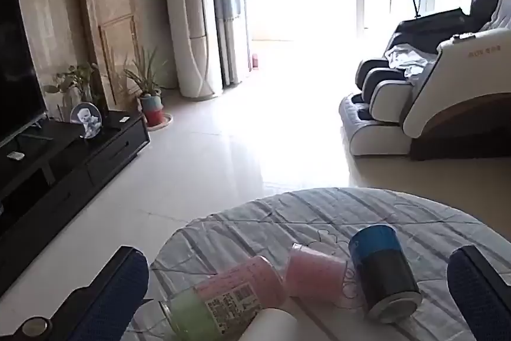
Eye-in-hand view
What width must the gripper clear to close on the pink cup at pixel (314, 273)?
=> 0.066m
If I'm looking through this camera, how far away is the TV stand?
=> 1.231m
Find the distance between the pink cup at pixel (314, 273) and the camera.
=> 0.389m
